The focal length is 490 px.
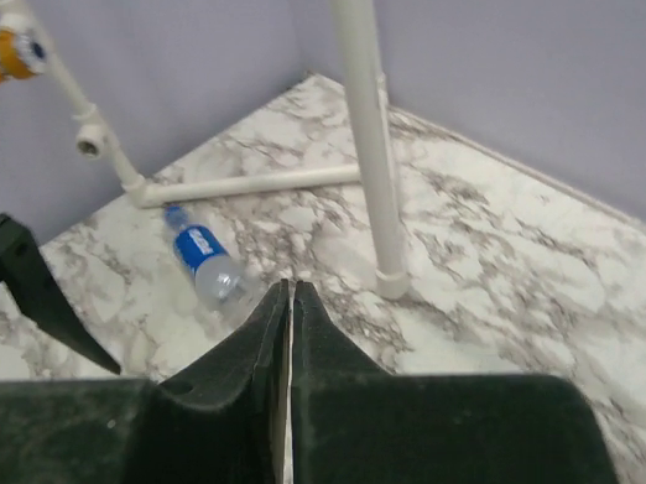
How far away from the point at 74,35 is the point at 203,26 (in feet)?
0.649

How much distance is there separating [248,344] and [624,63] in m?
0.525

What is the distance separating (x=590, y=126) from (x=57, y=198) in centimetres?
74.5

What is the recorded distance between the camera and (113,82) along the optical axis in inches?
27.92

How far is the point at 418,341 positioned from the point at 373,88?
0.911 ft

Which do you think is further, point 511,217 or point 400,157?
point 400,157

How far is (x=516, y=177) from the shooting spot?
2.091 feet

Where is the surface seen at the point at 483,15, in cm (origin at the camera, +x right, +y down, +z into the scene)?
(18.9, -26.7, 56.5)

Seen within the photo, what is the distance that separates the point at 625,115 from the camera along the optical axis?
507 mm

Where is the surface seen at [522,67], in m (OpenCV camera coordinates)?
(0.236, -0.206, 0.569)

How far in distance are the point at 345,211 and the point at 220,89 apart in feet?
1.166

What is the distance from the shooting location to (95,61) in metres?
0.678

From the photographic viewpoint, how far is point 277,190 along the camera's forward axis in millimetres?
705

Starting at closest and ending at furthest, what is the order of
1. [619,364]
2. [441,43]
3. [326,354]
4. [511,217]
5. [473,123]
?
[326,354] < [619,364] < [511,217] < [441,43] < [473,123]

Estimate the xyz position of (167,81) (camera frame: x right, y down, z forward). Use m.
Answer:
(-0.249, -0.258, 0.764)

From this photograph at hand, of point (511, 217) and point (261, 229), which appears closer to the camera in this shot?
point (511, 217)

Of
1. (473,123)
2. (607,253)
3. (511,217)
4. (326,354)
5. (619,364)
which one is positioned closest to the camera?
(326,354)

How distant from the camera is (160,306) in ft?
2.000

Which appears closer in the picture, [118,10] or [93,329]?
[93,329]

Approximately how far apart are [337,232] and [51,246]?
1.446 ft

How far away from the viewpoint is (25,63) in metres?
0.436

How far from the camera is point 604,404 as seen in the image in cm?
44.1

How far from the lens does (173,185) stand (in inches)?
30.03
